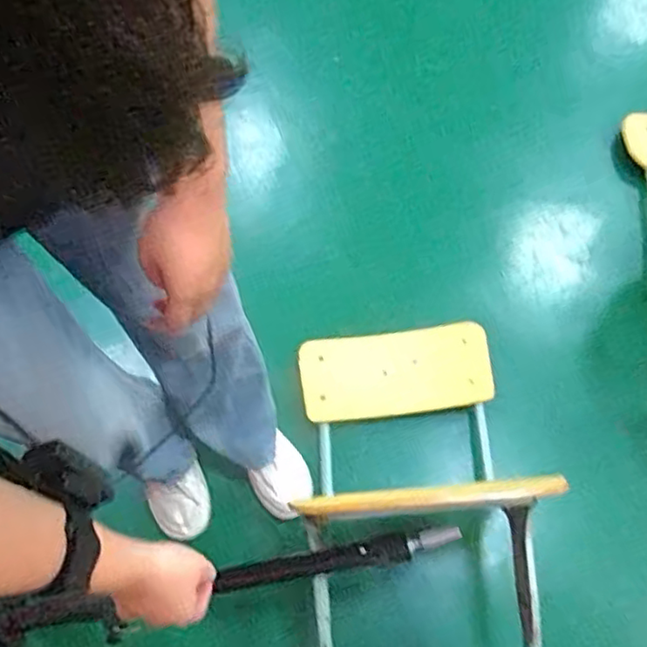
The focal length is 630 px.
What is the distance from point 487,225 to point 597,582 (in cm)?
82.4

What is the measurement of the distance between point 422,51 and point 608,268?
66.2cm

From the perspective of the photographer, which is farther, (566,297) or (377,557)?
(566,297)

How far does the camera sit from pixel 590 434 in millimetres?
1396

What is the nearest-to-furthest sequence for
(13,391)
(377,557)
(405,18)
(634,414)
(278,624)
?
1. (13,391)
2. (377,557)
3. (278,624)
4. (634,414)
5. (405,18)

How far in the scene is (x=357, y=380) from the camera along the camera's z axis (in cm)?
126.9

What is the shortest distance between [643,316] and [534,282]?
0.844ft

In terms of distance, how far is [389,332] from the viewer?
4.290 feet

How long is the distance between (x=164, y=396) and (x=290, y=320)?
358mm

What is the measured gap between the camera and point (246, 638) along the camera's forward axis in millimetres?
1237

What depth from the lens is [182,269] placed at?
535mm

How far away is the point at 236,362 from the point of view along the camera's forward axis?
3.143ft

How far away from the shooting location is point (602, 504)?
1339 millimetres

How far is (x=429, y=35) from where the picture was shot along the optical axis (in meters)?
1.575

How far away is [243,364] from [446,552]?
583 mm

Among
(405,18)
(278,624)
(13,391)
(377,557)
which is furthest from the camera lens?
(405,18)

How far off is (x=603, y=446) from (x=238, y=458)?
834 millimetres

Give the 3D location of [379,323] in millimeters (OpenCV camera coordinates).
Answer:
(120, 6, 1316)

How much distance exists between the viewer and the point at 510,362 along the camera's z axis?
143.1cm

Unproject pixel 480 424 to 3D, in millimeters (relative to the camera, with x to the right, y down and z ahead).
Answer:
(319, 207, 1240)

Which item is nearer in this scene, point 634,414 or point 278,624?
point 278,624

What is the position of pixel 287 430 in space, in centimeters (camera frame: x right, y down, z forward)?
(-6.9, 21.6, 123.2)

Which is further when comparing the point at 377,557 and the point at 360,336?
the point at 360,336
